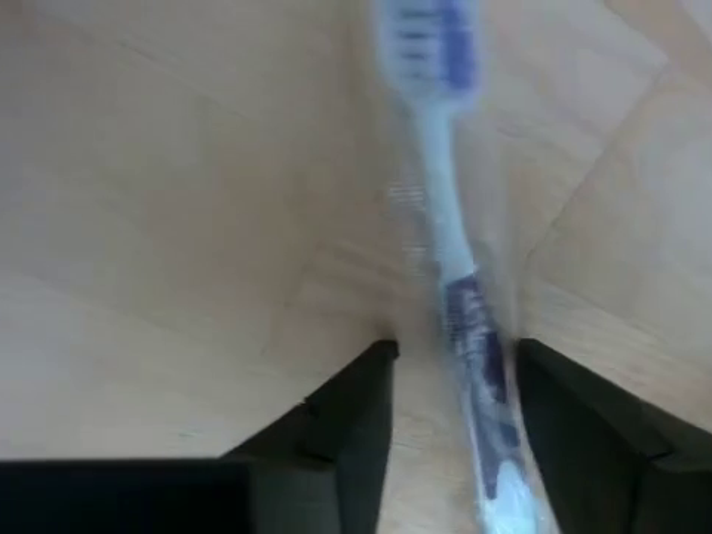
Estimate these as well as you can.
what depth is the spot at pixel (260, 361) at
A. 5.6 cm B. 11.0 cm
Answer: B. 11.0 cm
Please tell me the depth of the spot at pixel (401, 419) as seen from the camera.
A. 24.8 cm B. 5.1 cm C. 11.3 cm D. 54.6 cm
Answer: C. 11.3 cm
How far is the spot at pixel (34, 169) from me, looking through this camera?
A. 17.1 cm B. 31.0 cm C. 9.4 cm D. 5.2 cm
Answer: C. 9.4 cm
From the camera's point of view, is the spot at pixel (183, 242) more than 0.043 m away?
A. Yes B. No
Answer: A. Yes
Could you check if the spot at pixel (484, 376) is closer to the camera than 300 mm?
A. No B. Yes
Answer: B. Yes
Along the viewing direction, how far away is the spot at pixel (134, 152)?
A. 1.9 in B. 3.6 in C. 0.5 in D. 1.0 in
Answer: B. 3.6 in
